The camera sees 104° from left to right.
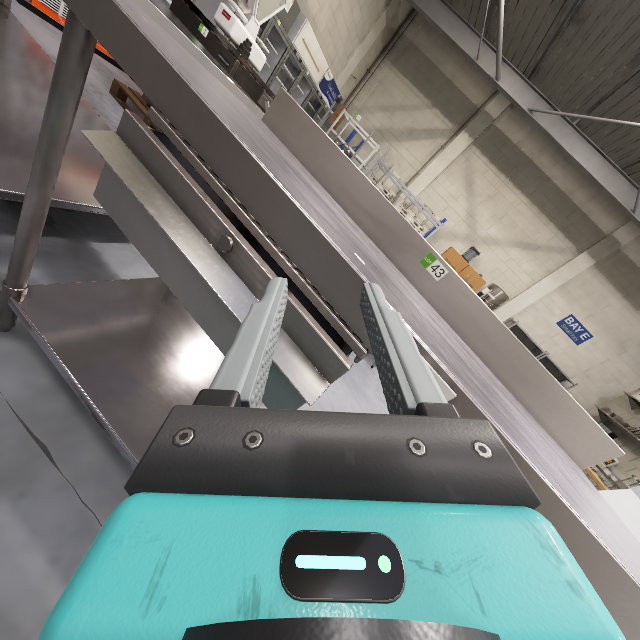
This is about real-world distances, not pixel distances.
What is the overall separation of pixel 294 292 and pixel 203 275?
348mm

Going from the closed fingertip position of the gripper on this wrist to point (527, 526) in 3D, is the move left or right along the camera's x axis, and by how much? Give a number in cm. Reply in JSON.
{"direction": "right", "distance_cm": 3.4}

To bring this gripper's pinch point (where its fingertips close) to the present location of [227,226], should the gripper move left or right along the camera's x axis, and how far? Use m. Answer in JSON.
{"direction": "left", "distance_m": 0.122}

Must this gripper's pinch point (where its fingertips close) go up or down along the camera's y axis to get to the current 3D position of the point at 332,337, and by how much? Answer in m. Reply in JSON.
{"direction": "down", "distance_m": 0.064}

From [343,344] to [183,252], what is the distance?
339 millimetres

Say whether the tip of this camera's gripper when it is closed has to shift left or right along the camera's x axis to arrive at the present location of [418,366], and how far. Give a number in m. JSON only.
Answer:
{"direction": "right", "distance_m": 0.035}

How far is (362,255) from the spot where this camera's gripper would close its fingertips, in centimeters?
27.7

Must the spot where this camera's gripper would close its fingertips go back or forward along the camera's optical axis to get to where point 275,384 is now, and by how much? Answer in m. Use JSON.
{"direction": "forward", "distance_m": 0.177}

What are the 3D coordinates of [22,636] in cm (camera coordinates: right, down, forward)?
(-57.1, 60.8, 47.4)

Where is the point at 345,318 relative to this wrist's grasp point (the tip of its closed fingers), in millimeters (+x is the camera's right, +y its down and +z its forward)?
(30, 17, 156)

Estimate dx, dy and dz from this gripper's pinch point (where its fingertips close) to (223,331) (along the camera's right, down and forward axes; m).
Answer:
(-0.142, 0.036, 0.189)

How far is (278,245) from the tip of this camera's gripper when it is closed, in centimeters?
19.5

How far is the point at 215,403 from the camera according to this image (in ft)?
0.23

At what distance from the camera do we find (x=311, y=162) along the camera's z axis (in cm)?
84.9

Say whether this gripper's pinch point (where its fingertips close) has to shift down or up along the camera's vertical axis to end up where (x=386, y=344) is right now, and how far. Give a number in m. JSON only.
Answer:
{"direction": "down", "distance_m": 0.030}

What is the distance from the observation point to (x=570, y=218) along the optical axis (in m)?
6.14

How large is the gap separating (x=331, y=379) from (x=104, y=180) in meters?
0.45

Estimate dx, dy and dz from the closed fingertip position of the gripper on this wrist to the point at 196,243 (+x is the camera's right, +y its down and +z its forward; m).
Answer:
(-0.162, -0.079, 0.152)

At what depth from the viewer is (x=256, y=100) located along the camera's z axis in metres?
2.32

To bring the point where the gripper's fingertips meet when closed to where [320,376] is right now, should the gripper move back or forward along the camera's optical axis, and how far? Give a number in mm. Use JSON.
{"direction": "forward", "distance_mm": 143}
